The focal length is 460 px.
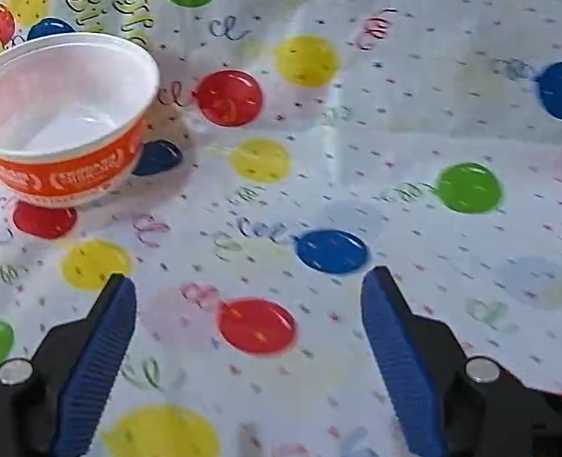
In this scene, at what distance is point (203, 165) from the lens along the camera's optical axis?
334mm

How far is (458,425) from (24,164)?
0.261 meters

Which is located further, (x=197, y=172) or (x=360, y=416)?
(x=197, y=172)

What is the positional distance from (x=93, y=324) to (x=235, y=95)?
0.897ft

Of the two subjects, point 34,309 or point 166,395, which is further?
point 34,309

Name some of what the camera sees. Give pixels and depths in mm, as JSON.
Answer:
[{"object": "bowl", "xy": [61, 122], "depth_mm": 351}, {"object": "sheet", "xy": [396, 3], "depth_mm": 290}]

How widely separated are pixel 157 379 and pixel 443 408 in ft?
0.561

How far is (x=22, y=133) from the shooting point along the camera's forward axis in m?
0.326

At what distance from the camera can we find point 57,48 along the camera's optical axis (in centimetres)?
31.5

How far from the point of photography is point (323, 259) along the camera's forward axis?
278mm

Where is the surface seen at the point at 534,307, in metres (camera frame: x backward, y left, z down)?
(-0.240, -0.150, 0.051)

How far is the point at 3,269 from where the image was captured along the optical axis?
252 millimetres

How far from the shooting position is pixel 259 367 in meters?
0.224

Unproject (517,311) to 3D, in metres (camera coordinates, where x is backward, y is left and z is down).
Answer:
(-0.240, -0.138, 0.052)

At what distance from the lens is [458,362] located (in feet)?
0.275

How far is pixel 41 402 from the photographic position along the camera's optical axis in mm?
70

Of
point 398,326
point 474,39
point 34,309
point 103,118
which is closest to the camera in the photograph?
point 398,326

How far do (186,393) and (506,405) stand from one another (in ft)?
0.558
